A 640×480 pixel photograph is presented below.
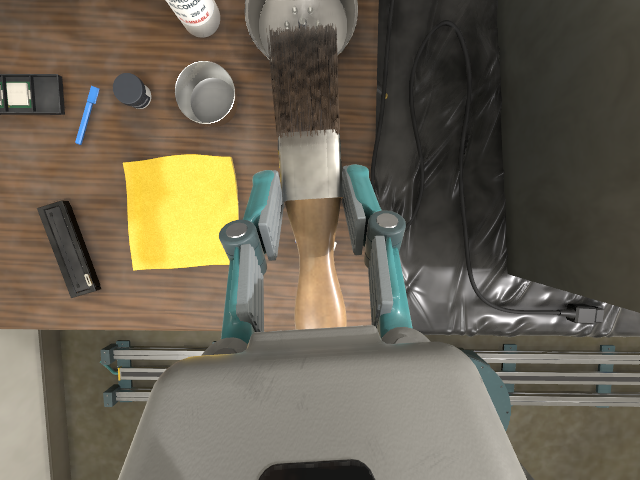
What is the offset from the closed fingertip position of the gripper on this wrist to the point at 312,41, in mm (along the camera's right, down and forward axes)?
(0, -87, 2)

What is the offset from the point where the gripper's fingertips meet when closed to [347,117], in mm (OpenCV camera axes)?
(46, -167, 253)

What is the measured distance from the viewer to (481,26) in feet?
1.224

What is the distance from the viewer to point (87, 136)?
39.3 centimetres

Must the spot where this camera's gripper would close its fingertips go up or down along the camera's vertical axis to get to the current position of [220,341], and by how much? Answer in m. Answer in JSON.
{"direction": "down", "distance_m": 0.048}

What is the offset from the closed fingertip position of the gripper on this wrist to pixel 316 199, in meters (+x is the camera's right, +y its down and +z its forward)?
(0.002, -0.003, 0.008)

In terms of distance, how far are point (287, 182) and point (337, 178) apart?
0.092 ft

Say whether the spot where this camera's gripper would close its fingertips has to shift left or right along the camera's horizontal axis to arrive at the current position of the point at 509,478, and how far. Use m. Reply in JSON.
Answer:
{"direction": "right", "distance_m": 0.034}

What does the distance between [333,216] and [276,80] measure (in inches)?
3.15

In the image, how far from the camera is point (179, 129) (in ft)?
1.283

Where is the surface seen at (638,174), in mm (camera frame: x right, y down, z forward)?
(283, -58, 226)

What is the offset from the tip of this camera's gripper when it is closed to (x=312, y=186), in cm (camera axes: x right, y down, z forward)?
(0.0, -1.0, 0.7)

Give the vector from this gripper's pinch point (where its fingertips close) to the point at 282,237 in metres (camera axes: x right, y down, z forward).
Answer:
(-0.055, 0.016, 0.268)

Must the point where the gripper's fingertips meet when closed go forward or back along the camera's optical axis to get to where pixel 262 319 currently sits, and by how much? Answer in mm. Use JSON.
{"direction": "back", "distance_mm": 38}

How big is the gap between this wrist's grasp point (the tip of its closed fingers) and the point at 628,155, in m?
0.307

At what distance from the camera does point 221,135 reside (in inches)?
15.41

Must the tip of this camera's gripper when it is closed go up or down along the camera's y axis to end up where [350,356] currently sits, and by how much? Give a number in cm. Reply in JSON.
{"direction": "down", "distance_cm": 4.5}

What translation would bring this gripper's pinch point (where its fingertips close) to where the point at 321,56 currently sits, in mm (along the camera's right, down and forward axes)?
(5, -80, 4)

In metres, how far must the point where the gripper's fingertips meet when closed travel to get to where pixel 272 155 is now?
0.289

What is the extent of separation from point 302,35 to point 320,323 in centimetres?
16.0
